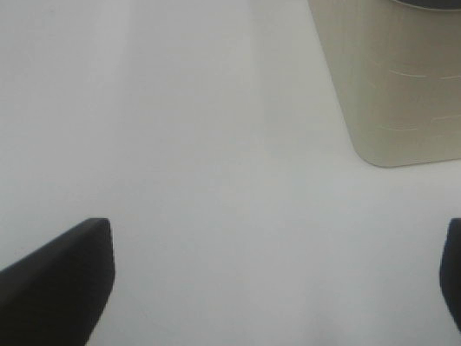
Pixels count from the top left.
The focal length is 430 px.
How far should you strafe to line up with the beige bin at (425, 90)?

I'd say 4.6 inches right.

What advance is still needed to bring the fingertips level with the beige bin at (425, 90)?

Looks like 8.5 inches.

